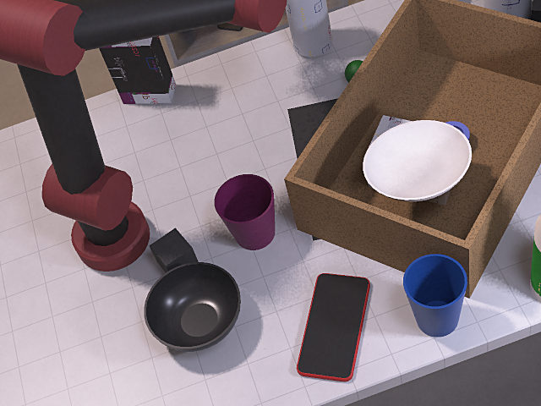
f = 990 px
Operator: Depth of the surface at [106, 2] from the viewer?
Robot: The surface at [106, 2] is at a depth of 1.16 m.
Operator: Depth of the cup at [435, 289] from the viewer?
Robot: The cup at [435, 289] is at a depth of 1.27 m.
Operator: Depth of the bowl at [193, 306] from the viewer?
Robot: The bowl at [193, 306] is at a depth of 1.34 m.
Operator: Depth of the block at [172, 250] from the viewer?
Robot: The block at [172, 250] is at a depth of 1.35 m.
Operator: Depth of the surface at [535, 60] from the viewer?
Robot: The surface at [535, 60] is at a depth of 1.43 m.
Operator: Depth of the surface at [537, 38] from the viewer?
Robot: The surface at [537, 38] is at a depth of 1.39 m.
